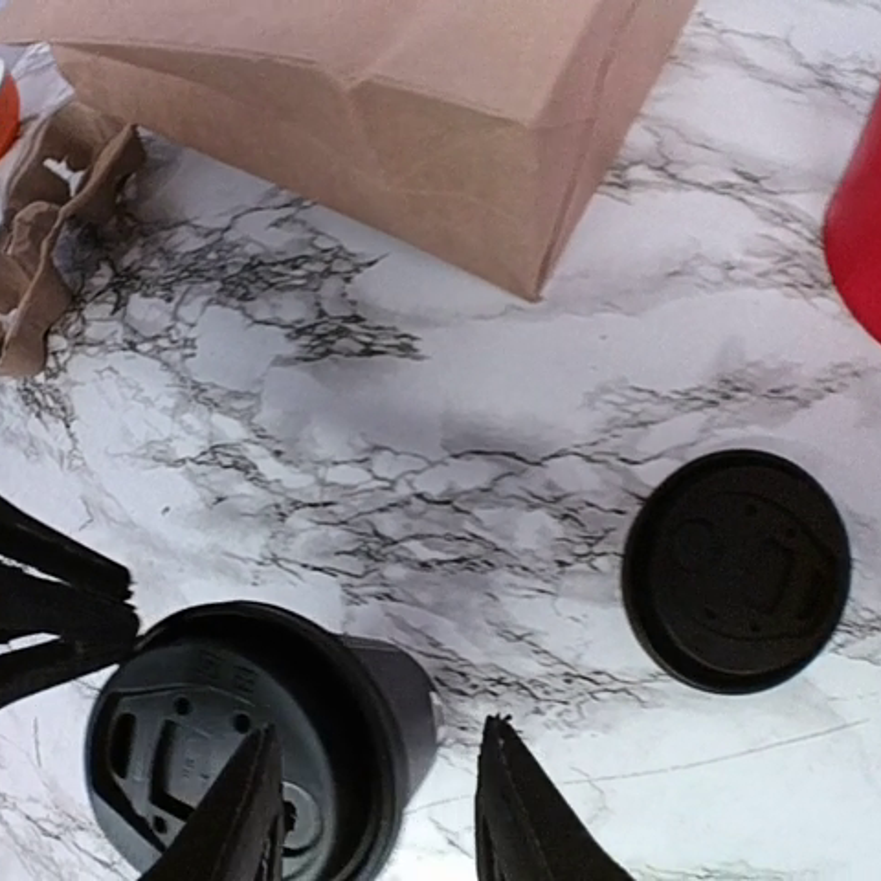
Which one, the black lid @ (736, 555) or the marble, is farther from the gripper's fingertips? marble
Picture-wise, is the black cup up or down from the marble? down
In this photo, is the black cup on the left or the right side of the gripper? left
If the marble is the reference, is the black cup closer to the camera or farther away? closer
